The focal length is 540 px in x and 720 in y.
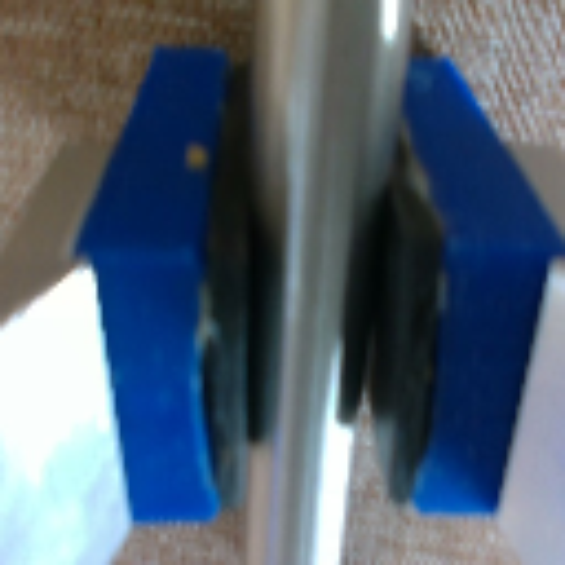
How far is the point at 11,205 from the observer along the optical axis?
11.5 centimetres

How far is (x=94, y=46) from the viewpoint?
0.353ft

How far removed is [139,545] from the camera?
0.135 metres

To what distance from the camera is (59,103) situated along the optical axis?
0.110 meters

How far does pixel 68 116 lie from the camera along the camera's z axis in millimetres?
111

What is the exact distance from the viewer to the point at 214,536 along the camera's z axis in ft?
0.438

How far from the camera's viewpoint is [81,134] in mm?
112

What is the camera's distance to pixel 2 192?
0.374 ft
